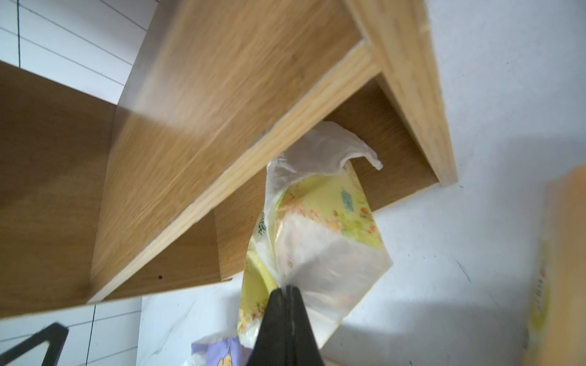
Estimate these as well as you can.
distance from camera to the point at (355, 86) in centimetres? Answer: Looks like 4.9 cm.
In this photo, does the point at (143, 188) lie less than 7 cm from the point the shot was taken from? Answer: No.
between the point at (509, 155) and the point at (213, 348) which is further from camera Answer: The farther one is the point at (213, 348).
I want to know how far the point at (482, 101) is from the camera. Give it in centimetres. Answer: Approximately 16.1 cm.
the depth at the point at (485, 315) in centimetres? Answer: 13.9 cm or so.
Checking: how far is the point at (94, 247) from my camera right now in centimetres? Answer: Close to 21.7 cm.
